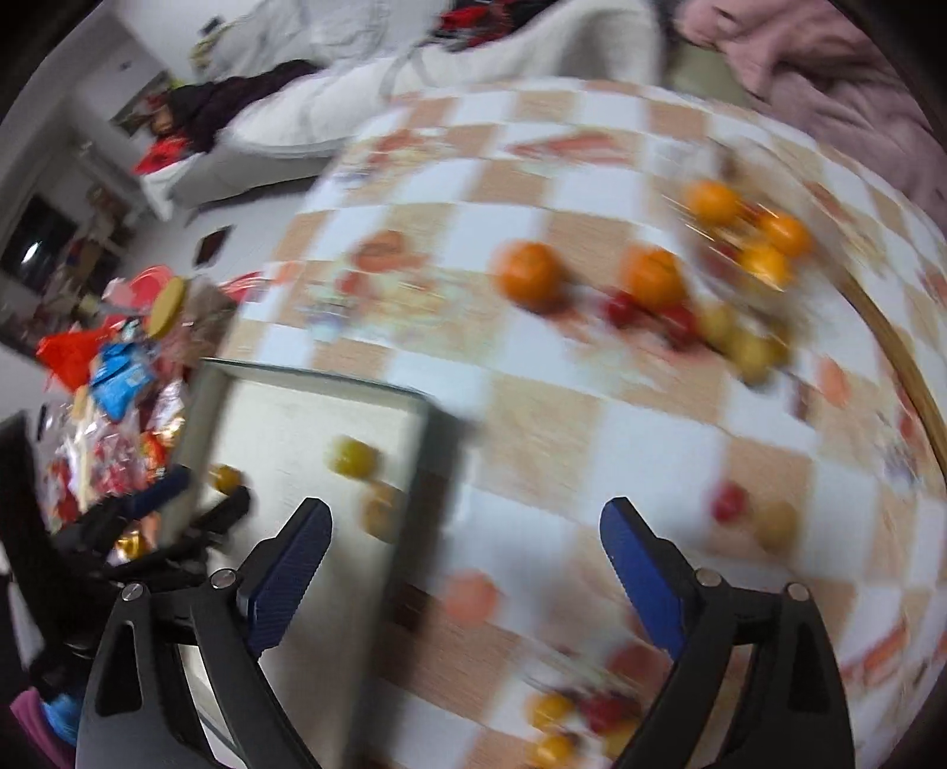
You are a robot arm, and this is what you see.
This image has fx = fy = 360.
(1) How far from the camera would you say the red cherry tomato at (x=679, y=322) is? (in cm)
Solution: 15.7
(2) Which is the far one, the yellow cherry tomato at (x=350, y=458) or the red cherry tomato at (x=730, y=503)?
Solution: yellow cherry tomato
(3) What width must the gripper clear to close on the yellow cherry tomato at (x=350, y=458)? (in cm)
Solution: 2.6
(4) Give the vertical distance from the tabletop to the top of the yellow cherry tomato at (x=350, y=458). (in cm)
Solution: 2.3
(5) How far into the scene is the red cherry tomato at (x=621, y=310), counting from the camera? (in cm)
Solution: 17.4
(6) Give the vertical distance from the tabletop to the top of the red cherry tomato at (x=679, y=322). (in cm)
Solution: 1.9
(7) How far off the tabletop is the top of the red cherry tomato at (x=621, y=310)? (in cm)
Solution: 1.6
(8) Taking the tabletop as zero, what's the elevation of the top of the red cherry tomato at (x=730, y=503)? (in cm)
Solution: 1.5
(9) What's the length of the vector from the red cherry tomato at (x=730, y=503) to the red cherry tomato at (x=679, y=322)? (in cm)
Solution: 9.2
